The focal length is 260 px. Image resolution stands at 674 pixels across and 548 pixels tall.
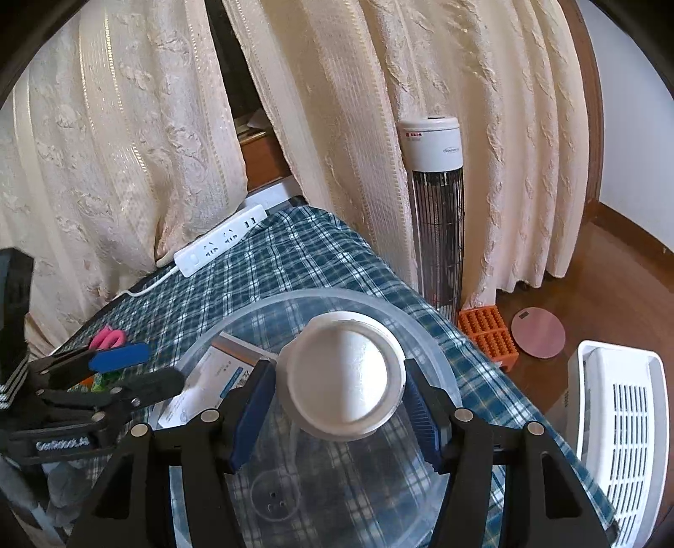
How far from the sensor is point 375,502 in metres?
0.114

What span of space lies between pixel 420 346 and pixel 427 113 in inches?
24.36

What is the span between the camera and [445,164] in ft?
1.315

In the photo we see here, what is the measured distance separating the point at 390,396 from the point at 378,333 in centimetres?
2.7

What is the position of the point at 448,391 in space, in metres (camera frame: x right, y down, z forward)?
(0.059, 0.051, 0.125)

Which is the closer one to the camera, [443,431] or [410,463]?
[443,431]

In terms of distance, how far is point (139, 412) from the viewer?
0.660 ft

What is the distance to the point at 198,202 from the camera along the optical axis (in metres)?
0.339

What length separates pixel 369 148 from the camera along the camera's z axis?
0.379 metres

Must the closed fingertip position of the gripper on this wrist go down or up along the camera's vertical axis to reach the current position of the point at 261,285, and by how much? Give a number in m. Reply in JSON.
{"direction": "up", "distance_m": 0.050}

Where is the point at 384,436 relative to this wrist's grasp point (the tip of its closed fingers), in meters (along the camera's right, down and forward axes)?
(0.027, 0.051, 0.015)

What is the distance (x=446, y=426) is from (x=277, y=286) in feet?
0.834

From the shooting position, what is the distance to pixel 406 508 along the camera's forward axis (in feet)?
0.345

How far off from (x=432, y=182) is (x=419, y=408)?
1.530ft

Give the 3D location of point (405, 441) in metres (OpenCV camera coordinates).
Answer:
(0.041, 0.089, 0.138)

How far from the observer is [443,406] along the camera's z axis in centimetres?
7.7

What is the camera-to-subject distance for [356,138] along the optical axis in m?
0.377

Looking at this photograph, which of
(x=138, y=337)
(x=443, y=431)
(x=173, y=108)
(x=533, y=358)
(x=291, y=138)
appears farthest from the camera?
(x=533, y=358)

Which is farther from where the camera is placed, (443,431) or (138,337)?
(138,337)

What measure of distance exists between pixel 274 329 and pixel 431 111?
2.075 feet

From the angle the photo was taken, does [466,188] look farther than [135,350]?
Yes

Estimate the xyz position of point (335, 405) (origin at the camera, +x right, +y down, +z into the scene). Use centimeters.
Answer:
(-0.2, 4.5, 10.1)

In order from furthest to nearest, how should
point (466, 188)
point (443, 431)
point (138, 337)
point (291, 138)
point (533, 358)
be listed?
1. point (533, 358)
2. point (466, 188)
3. point (291, 138)
4. point (138, 337)
5. point (443, 431)

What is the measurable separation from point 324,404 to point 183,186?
1.237 feet

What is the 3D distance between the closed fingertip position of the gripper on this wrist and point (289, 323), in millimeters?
111

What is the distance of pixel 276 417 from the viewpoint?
6.83 inches

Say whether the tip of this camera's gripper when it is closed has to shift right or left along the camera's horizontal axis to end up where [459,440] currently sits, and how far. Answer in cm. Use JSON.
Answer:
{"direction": "right", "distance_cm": 3.6}
